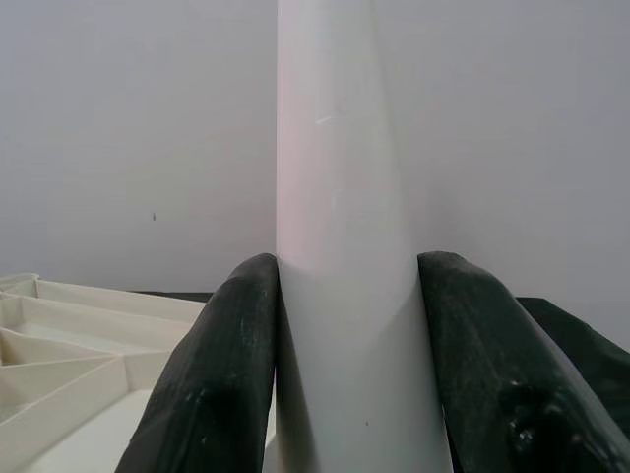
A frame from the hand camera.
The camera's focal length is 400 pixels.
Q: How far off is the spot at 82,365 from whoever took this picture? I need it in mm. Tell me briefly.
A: I'd estimate 314 mm.
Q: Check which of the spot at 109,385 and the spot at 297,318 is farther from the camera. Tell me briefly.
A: I'd go with the spot at 109,385.
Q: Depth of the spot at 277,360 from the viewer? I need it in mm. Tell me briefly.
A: Maybe 82 mm.
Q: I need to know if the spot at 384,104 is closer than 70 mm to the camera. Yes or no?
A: no
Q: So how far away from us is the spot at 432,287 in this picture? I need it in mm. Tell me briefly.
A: I'd estimate 78 mm.
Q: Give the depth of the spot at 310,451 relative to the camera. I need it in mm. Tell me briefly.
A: Roughly 73 mm.
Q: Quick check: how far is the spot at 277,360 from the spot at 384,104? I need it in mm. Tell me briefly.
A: It's about 61 mm.
